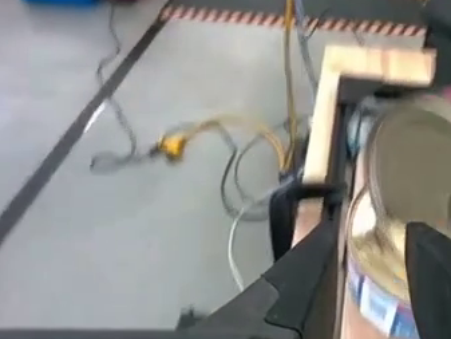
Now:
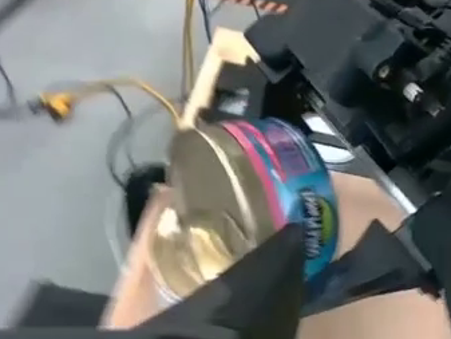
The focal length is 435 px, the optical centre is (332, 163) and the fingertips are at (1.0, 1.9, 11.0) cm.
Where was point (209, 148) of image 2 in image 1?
[434, 117]
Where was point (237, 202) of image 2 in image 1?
out of view
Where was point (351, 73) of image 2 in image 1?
out of view
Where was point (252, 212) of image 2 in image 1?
out of view
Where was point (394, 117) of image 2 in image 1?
out of view
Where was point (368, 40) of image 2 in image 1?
out of view
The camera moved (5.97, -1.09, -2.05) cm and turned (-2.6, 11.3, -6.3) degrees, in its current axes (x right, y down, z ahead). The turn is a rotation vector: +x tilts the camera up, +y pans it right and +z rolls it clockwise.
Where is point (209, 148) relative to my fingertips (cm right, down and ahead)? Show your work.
Same point in image 1: (434, 117)
Lens distortion: small
Corrected for the turn = (434, 117) rotated by (2.6, -11.3, 6.3) degrees = (352, 105)
Disparity in x = 352 - 209 = 143 px
Pixels from centre = 352 - 332 = 20 px
Depth = (focal length × move right - pixels from centre × move ahead) / disparity = (435 × 5.97 - 20 × (-2.05)) / 143 = (2596.95 - (-41)) / 143 = 2637.95 / 143 = 18.4 cm
Right of the camera = (x - centre x) × depth / focal length = (209 - 332) × 18.4 / 435 = -5.2 cm
Down from the camera = (y - centre y) × depth / focal length = (148 - 163) × 18.4 / 435 = -0.6 cm
From the fingertips = (right, down, depth) - fingertips = (-5.2, -0.6, 18.4) - (1.0, 1.9, 11.0) = (-6.2, -2.5, 7.4) cm
Would closing now pinch that exact spot? no
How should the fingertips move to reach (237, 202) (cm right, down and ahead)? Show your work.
Same point in image 1: out of view, so can't triangulate
Depth ≈ 17.0 cm
Right of the camera = (x - centre x) × depth / focal length = (237 - 332) × 17.0 / 435 = -3.7 cm
Down from the camera = (y - centre y) × depth / focal length = (202 - 163) × 17.0 / 435 = 1.5 cm
From the fingertips = (right, down, depth) - fingertips = (-3.7, 1.5, 17.0) - (1.0, 1.9, 11.0) = (-4.7, -0.4, 6.0) cm
Would closing now pinch that exact spot? no
